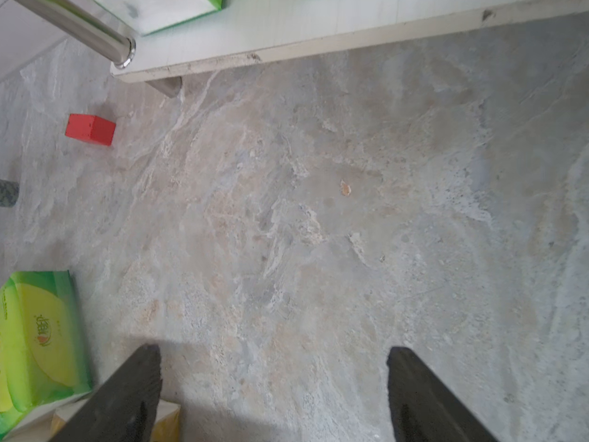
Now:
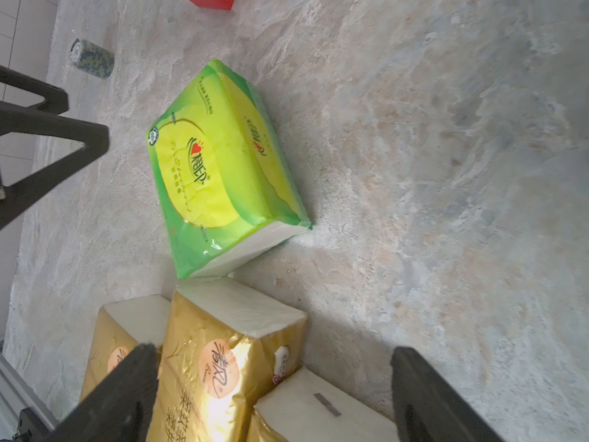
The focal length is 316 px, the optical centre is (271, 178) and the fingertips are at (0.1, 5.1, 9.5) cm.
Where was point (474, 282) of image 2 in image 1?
[285, 351]
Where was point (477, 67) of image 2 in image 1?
[268, 187]
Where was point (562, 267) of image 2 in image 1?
[330, 329]
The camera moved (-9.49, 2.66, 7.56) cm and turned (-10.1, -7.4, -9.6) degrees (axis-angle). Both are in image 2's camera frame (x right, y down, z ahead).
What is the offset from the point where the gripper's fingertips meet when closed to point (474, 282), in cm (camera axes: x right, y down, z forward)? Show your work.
Match in image 1: (285, 351)
Lens distortion: small
Without the rotation = (285, 351) rotated by (10.1, 7.4, 9.6) degrees = (301, 289)
Parallax in x = 301 − 474 = -173 px
Pixels from centre = 301 − 271 = 30 px
Depth = (focal length × move right − pixels from centre × move ahead) ÷ parallax = (316 × (-9.49) − 30 × 7.56) ÷ (-173) = (-2998.84 − 226.8) ÷ (-173) = -3225.64 ÷ (-173) = 18.6 cm
Right of the camera ≈ 12.0 cm
Down from the camera ≈ 5.7 cm
Offset = (right, down, depth) − fingertips = (12.0, 5.7, 18.6) − (0.1, 5.1, 9.5) = (11.9, 0.6, 9.1) cm
Is that point where the fingertips would close? no
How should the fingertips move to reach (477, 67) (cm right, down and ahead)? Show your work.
Match in image 1: (268, 187)
Lens distortion: small
Without the rotation = (268, 187) rotated by (10.1, 7.4, 9.6) degrees = (312, 134)
Parallax in x = 312 − 477 = -165 px
Pixels from centre = 312 − 271 = 41 px
Depth = (focal length × move right − pixels from centre × move ahead) ÷ parallax = (316 × (-9.49) − 41 × 7.56) ÷ (-165) = (-2998.84 − 309.96) ÷ (-165) = -3308.8 ÷ (-165) = 20.1 cm
Right of the camera ≈ 13.2 cm
Down from the camera ≈ -6.6 cm
Offset = (right, down, depth) − fingertips = (13.2, -6.6, 20.1) − (0.1, 5.1, 9.5) = (13.1, -11.7, 10.6) cm
Is that point where the fingertips would close? no
